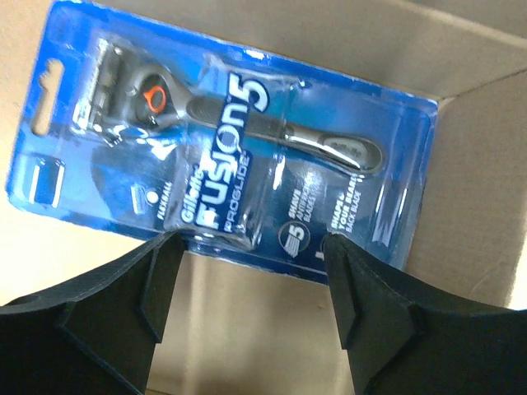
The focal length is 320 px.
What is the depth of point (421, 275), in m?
0.150
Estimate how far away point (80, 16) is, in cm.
16.5
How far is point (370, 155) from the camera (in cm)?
16.2
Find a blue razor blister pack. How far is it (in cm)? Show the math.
Location: (255, 152)
Opposite edges: (27, 98), (420, 200)
Size in the image = √((420 - 27)² + (200 - 98)²) = 406 px
Physical size ≈ 21.1 cm
Depth = focal length × physical size / size in the image = 320 × 21.1 / 406 = 16.6 cm
